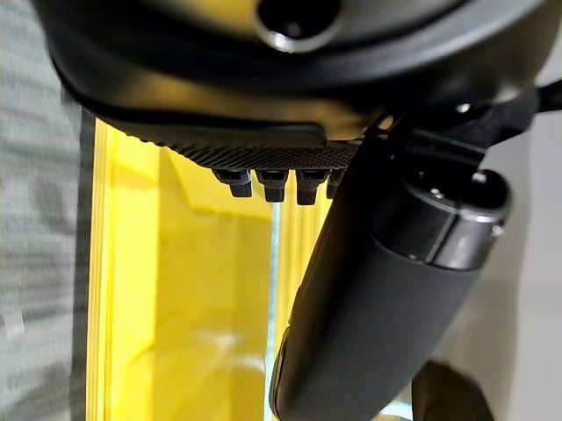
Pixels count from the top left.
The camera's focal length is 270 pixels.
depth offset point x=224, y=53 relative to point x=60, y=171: -48.3 centimetres
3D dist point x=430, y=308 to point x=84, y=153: 70.4 centimetres
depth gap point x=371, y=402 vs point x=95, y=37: 4.3 centimetres
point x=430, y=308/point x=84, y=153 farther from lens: point x=84, y=153
